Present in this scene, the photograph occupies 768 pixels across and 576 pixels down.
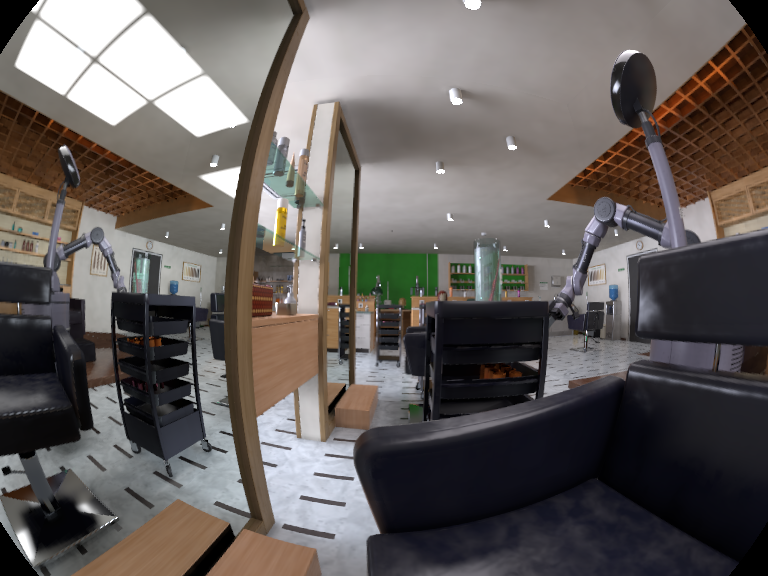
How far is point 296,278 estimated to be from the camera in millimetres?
1570

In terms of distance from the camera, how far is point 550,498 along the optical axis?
305 mm

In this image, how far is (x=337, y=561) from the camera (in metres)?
0.565

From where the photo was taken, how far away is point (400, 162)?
265.2 centimetres

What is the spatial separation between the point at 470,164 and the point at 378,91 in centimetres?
139.6

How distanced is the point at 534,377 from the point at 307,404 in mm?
1300

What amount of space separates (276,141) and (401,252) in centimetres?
660.4

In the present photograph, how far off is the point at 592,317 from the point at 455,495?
526.2 centimetres

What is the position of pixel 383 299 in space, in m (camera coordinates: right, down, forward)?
(-0.014, 0.324, 7.623)

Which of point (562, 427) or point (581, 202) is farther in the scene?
point (581, 202)

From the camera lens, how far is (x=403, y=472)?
304 mm

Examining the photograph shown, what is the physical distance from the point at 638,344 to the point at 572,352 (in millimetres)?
2019

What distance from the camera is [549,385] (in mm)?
2463

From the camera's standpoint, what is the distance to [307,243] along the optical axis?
1581 mm

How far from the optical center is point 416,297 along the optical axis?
5342 millimetres

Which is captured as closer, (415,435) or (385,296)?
(415,435)

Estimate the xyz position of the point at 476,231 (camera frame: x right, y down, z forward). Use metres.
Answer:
(1.858, -1.135, 5.147)

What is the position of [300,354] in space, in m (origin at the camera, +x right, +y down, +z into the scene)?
(-0.407, 0.324, 1.252)

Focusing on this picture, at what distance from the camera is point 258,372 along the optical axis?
84.7 centimetres

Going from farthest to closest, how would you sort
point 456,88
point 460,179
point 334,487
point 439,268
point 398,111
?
1. point 439,268
2. point 460,179
3. point 398,111
4. point 456,88
5. point 334,487

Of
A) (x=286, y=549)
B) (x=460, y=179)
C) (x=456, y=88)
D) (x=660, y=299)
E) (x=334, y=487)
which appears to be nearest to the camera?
(x=660, y=299)

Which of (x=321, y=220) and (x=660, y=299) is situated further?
(x=321, y=220)

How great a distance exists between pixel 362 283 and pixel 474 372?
6.763 m
